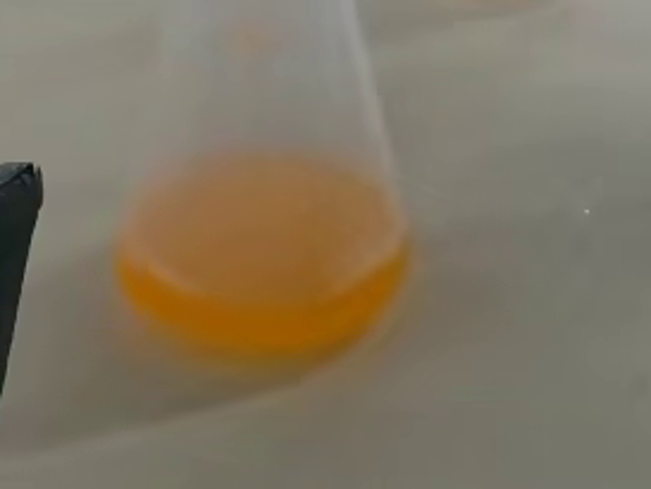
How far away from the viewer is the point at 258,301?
24.9 cm

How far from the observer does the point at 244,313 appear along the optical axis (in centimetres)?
25.0

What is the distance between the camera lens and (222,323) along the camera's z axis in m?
0.25

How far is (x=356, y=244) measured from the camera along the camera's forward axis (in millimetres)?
257

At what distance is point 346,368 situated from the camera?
0.26m

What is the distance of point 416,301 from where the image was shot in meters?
0.28

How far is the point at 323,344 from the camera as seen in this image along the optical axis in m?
0.26

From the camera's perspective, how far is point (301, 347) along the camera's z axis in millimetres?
255

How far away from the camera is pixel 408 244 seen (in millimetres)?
301
